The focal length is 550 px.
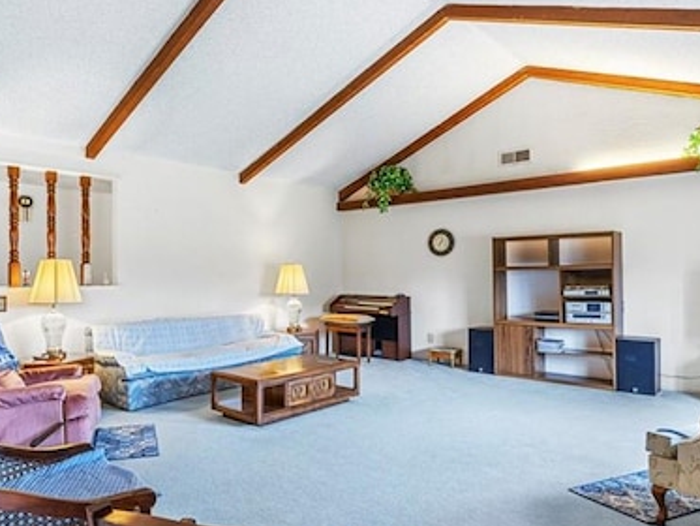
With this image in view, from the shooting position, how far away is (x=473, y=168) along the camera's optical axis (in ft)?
25.3

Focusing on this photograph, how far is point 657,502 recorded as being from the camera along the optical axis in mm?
3001

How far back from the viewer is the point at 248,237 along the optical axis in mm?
7557

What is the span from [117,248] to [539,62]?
518 centimetres

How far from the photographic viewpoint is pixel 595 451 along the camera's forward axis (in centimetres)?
407

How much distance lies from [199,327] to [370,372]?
2.20 meters

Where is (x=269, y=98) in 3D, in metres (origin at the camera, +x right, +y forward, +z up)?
(-0.89, 5.86, 1.73)

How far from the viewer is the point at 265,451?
3778 mm

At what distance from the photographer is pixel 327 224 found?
8.84m

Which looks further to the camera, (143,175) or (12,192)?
(143,175)

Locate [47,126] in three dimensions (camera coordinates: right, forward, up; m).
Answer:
(-2.98, 5.11, 1.34)

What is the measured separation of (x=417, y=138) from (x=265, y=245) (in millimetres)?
2601

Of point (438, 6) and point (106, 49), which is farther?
point (438, 6)

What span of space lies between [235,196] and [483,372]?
3.93m

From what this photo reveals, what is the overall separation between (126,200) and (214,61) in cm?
205

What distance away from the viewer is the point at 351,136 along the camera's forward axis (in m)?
7.31

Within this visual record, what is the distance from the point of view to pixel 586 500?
3.20 metres

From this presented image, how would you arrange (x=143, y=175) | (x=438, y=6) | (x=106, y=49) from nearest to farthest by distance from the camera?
(x=106, y=49) < (x=438, y=6) < (x=143, y=175)

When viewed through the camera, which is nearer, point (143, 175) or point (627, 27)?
point (627, 27)

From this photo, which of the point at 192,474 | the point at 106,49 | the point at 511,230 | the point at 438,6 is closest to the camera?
the point at 192,474

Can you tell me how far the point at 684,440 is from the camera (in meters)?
2.97

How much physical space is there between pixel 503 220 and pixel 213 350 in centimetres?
408

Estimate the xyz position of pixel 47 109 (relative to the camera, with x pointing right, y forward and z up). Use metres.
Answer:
(-2.82, 4.84, 1.43)
